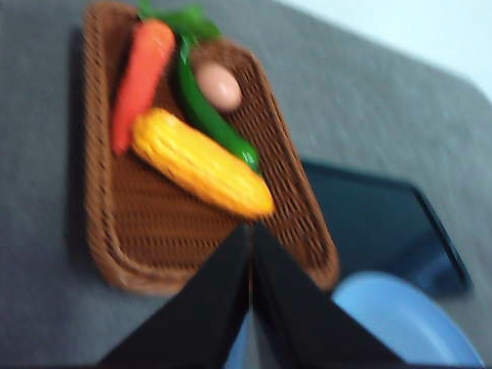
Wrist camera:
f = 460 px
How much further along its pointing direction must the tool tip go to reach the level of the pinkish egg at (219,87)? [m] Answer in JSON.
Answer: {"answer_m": 0.360}
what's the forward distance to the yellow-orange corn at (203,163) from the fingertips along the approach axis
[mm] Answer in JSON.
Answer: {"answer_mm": 237}
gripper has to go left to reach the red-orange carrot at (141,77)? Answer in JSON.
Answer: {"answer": true}
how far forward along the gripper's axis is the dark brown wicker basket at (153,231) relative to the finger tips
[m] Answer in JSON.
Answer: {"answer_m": 0.203}
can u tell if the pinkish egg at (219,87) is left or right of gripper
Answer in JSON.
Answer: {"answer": "left"}
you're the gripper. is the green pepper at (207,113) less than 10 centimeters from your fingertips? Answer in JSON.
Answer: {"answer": false}
